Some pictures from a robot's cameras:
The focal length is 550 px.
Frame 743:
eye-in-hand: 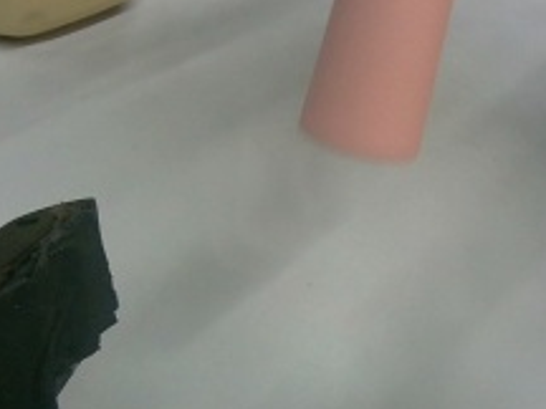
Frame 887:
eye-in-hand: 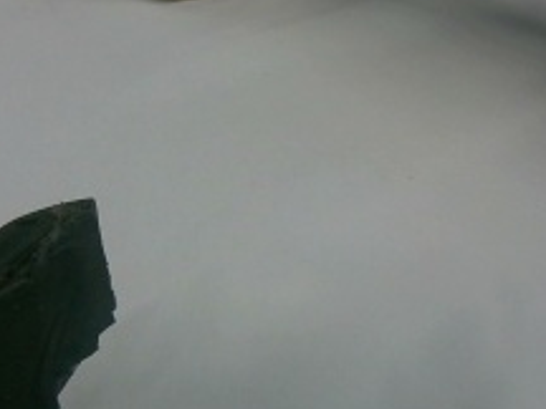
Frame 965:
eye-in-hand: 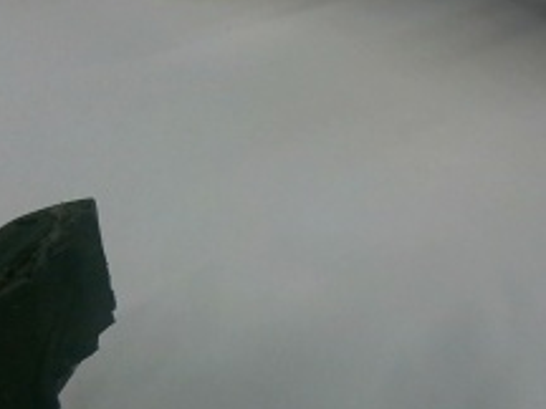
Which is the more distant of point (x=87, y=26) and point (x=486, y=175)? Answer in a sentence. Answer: The more distant is point (x=87, y=26).
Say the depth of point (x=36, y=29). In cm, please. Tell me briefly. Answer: About 26.4 cm.
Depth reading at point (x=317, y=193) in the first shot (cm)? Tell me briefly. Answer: 22.0 cm from the camera.
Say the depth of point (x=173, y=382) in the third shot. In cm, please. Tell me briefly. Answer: Estimated at 15.4 cm.
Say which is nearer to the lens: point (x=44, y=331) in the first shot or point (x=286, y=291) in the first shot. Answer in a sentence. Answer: That would be point (x=44, y=331) in the first shot.
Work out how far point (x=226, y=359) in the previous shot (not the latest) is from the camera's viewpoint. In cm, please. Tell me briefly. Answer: 16.4 cm, roughly.
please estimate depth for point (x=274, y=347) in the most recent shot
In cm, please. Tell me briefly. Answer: Roughly 16.4 cm from the viewpoint.
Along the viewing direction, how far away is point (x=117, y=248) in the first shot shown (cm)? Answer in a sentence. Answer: It's about 19.3 cm away.
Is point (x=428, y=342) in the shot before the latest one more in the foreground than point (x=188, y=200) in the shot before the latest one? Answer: Yes.
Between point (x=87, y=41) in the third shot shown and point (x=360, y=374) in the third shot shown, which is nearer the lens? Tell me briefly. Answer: Closer: point (x=360, y=374) in the third shot shown
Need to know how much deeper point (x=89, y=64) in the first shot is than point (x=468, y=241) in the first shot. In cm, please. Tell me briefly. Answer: Around 4.0 cm deeper.
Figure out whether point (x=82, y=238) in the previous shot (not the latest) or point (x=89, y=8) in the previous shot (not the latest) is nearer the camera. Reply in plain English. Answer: Point (x=82, y=238) in the previous shot (not the latest), by the look of it.
